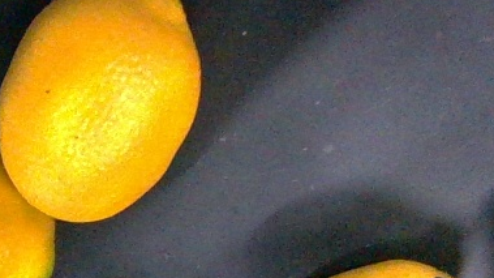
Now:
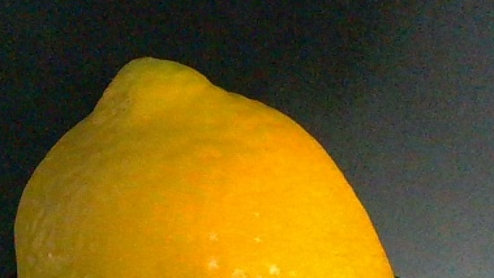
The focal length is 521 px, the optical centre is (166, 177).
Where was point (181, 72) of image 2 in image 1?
moved
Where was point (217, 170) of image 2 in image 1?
moved
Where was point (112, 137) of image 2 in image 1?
moved
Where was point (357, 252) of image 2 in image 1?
moved
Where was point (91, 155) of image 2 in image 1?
moved
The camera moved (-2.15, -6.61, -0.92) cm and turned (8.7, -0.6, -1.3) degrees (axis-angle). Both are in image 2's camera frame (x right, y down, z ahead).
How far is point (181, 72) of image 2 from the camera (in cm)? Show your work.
Match in image 1: it moved, so can't triangulate
Depth ≈ 9.0 cm
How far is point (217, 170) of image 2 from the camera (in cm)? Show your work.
Match in image 1: it moved, so can't triangulate
Depth ≈ 7.4 cm
